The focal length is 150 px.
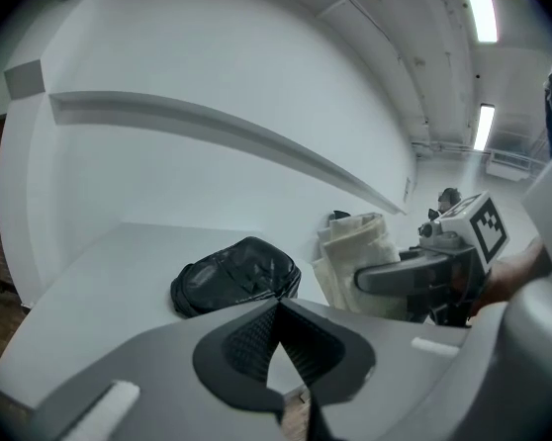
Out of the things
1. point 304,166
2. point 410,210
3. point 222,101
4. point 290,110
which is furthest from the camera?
point 410,210

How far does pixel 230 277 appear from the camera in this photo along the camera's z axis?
1.263 feet

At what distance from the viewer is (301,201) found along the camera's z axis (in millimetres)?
1343

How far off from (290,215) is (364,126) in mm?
1356

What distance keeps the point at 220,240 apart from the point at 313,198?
0.95 metres

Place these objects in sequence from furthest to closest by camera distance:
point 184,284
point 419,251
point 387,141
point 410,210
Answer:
1. point 410,210
2. point 387,141
3. point 184,284
4. point 419,251

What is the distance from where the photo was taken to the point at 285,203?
1264 mm

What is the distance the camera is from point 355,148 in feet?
4.53

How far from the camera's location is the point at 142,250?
1.611 ft

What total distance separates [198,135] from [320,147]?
2.951 ft

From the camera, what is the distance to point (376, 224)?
0.14 m

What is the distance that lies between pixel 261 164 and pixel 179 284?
954 millimetres

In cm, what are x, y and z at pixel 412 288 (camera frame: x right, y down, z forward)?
(13.6, 6.7, 10.8)

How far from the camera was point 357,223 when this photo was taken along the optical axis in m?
0.16

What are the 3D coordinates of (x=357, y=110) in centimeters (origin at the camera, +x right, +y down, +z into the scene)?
(86.4, -120.8, 129.3)

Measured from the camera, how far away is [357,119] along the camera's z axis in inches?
51.83

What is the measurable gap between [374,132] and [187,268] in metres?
2.25

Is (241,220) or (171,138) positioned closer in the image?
(171,138)

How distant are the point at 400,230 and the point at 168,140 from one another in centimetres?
454.5

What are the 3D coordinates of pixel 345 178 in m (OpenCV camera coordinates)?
(0.793, -0.489, 1.587)

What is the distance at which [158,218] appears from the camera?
80.7cm

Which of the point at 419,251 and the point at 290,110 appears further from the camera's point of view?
the point at 290,110
